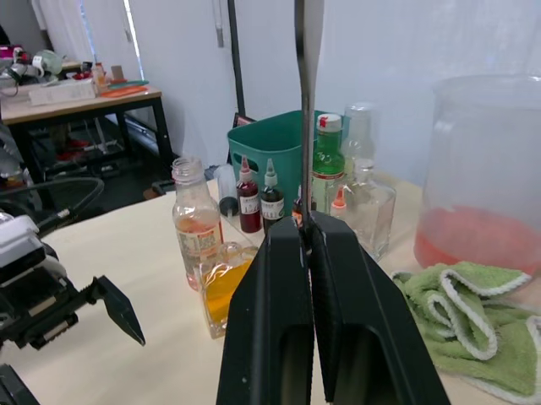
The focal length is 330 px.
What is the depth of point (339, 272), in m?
0.07
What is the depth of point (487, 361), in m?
0.34
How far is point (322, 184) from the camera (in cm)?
55.5
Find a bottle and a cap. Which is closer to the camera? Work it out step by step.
Bottle: at (196, 214), depth ≈ 43.8 cm
Cap: at (330, 122), depth ≈ 54.0 cm
Depths: 43.8 < 54.0
Closer to the camera: bottle
